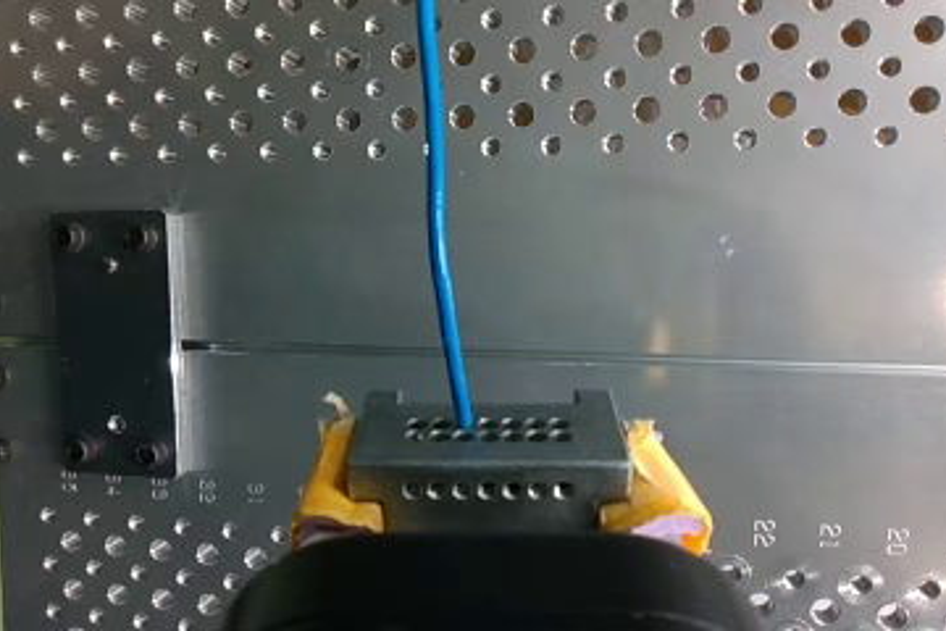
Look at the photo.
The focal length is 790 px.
> How long is the black plate please?
About 98 mm, I think.
> Guess how far the black plate is from the lens.
297 mm from the camera.
